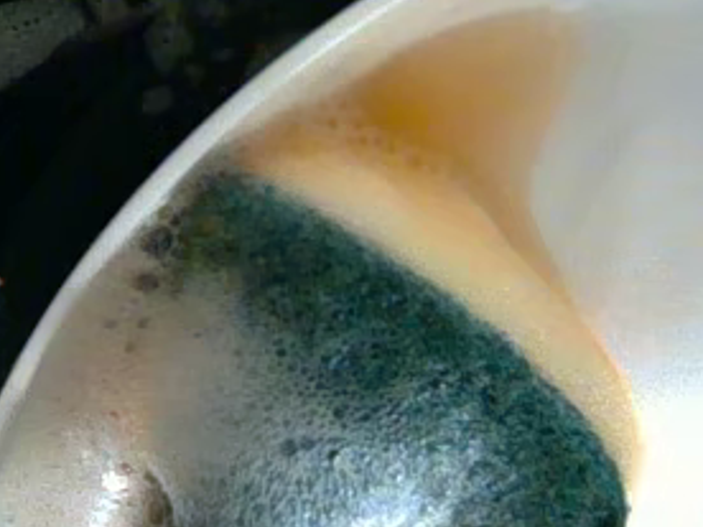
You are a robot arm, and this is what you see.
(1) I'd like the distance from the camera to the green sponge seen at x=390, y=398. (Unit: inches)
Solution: 3.1
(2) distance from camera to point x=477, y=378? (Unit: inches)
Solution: 3.2
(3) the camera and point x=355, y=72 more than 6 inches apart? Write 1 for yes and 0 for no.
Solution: 0
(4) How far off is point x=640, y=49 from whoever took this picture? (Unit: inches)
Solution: 3.6
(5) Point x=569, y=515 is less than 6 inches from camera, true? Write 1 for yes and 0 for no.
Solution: 1
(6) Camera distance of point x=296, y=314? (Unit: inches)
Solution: 3.1
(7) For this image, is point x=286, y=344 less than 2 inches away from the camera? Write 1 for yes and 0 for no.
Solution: 0
